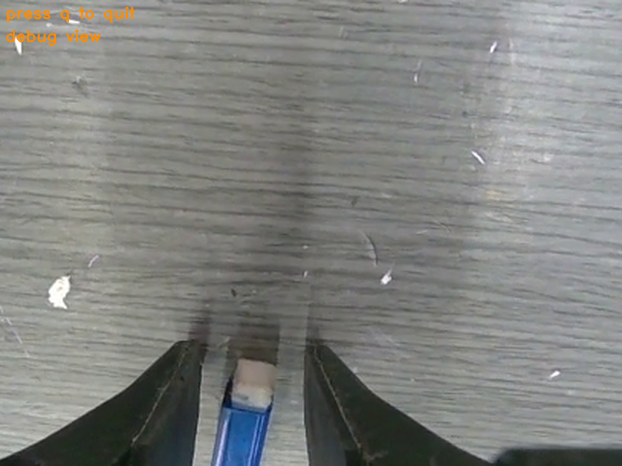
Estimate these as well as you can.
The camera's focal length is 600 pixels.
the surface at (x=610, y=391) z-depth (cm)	15.2
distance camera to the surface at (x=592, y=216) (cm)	13.7
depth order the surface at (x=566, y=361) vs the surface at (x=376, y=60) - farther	surface at (x=566, y=361)
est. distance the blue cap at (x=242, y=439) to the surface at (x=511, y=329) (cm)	7.1
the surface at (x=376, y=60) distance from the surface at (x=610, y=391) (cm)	10.0
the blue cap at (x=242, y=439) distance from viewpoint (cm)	14.6
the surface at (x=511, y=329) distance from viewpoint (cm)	14.6
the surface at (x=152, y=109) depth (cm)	12.9
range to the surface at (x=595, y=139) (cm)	13.1
